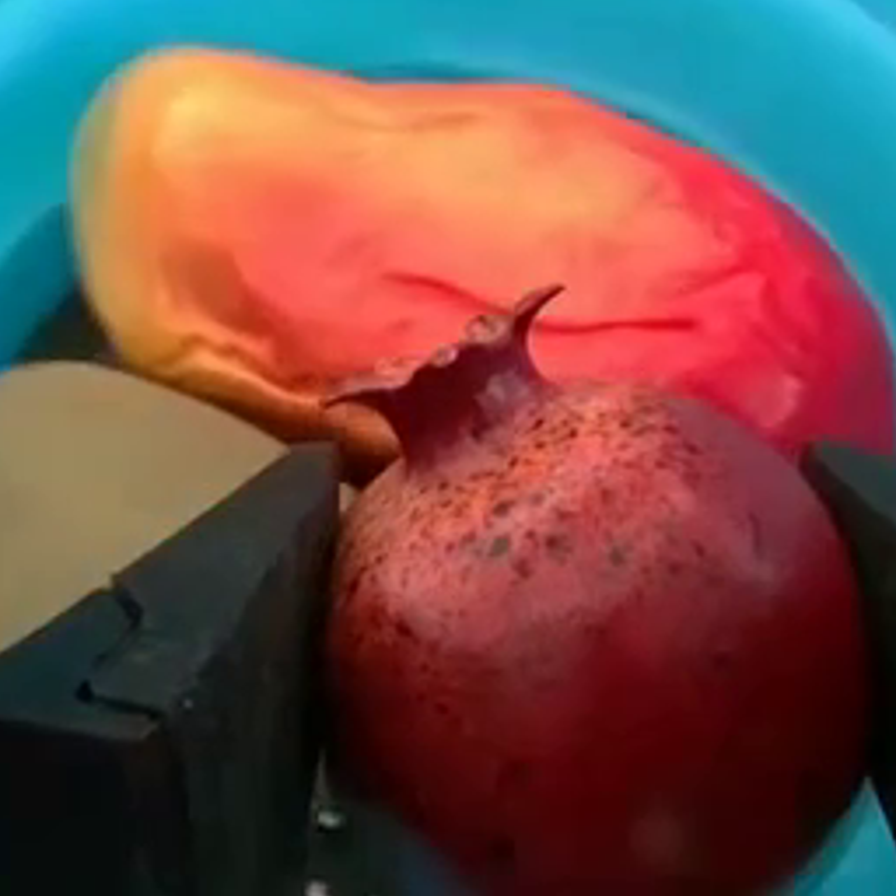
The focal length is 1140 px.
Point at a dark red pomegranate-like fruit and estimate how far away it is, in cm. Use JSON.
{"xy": [593, 624], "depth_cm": 7.7}
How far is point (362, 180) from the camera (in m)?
0.130
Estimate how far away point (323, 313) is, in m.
0.122
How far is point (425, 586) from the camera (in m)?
0.081
